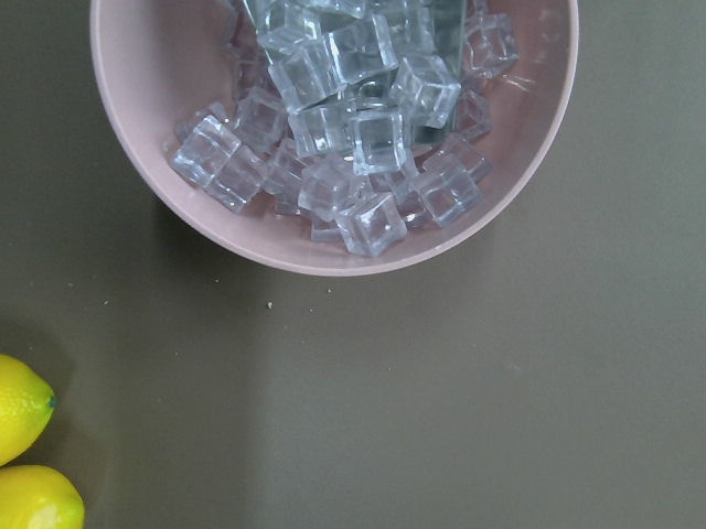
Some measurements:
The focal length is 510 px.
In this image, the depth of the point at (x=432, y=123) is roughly 22.4 centimetres.
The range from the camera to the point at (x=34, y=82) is 29.9 centimetres.
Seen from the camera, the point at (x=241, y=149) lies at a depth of 24.7 centimetres.
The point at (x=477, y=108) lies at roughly 26.4 centimetres from the camera.
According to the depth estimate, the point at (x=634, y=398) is 32.6 centimetres from the camera.
